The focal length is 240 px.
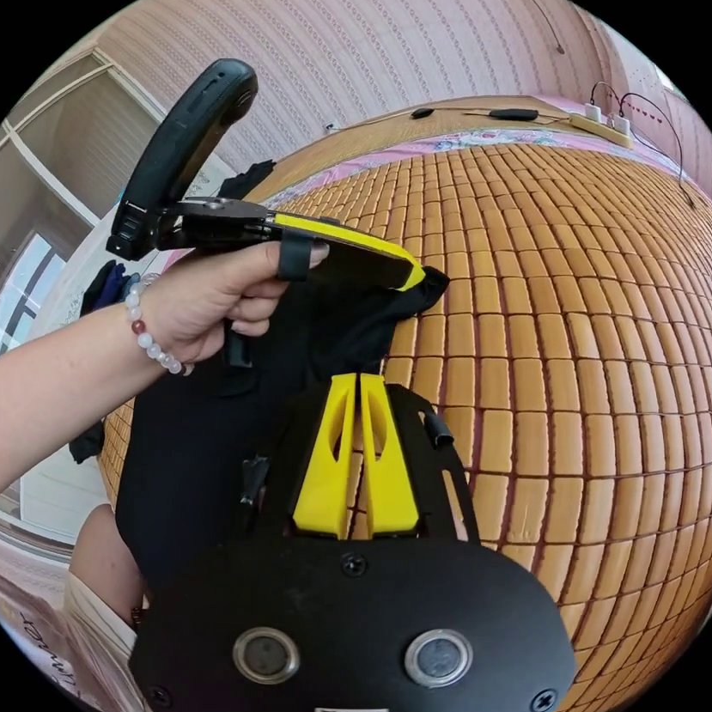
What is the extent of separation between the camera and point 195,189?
4.056ft

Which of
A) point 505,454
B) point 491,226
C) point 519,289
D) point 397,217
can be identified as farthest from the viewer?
point 397,217

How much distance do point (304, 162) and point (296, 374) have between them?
1108 millimetres

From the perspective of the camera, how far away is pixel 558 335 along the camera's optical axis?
5.94 inches

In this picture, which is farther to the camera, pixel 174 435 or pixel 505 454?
pixel 174 435

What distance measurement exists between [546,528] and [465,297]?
0.633 feet

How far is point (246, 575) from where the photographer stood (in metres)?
0.036

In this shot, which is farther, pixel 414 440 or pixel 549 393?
pixel 549 393

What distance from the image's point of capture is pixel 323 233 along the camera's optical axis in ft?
0.475

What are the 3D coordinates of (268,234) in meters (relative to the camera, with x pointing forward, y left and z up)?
(0.134, 0.054, 0.075)

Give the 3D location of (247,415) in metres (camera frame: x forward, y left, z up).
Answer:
(0.241, 0.118, -0.063)

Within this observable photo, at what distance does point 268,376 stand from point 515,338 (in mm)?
242

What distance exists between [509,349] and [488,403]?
0.048m

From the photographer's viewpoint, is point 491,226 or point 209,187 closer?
point 491,226

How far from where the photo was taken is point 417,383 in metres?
0.185

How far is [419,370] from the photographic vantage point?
7.48 inches

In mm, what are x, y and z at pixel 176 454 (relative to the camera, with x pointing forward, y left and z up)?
(268, 257, -135)

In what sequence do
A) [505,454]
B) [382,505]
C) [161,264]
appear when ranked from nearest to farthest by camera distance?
1. [382,505]
2. [505,454]
3. [161,264]

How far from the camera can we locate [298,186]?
0.647 meters

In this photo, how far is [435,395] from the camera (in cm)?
17.4

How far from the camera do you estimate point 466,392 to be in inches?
6.49

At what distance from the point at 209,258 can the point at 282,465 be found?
132 mm

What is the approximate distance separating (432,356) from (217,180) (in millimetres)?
2058
